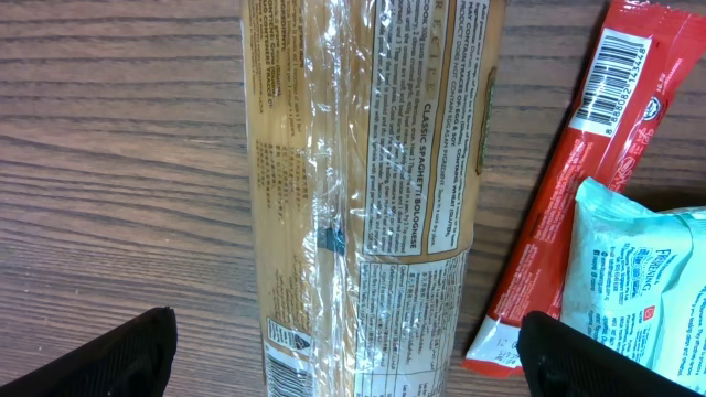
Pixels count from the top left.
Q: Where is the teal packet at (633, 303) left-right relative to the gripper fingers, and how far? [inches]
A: right 3.9 inches
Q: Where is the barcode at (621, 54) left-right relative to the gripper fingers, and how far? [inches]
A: right 3.5 inches
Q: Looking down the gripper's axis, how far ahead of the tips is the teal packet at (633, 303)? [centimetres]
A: 2.5 centimetres
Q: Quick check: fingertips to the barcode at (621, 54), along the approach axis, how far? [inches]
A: 2.1 inches
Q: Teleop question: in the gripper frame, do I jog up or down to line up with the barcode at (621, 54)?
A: up
